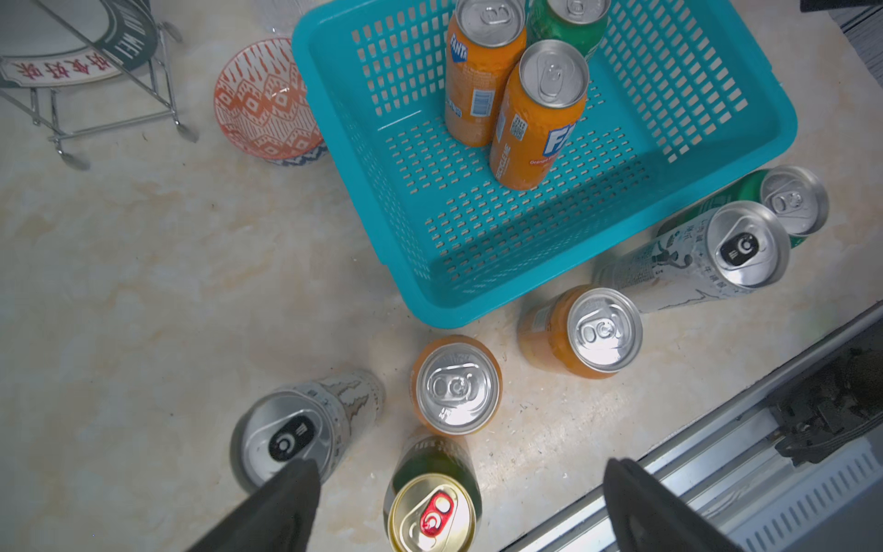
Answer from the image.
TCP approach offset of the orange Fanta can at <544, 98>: 20 centimetres
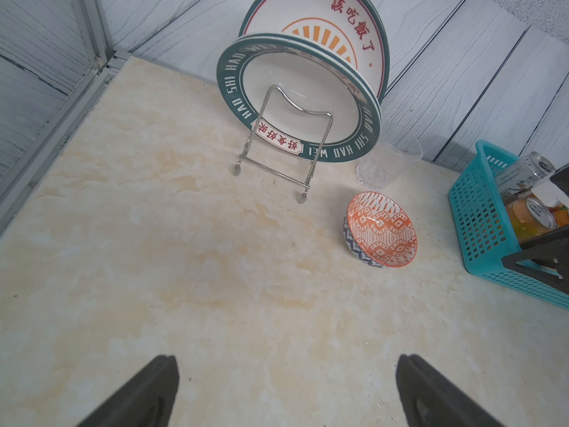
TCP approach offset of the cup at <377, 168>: 35 centimetres
